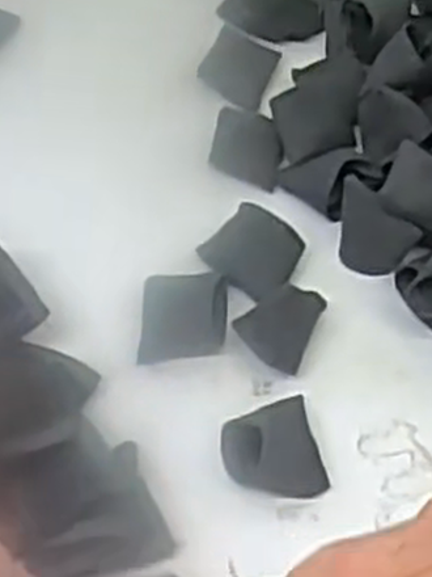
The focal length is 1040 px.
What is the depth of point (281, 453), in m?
0.41
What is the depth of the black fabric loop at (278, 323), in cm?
44.1
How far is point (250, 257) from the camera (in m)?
0.46
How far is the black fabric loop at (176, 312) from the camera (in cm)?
44.5
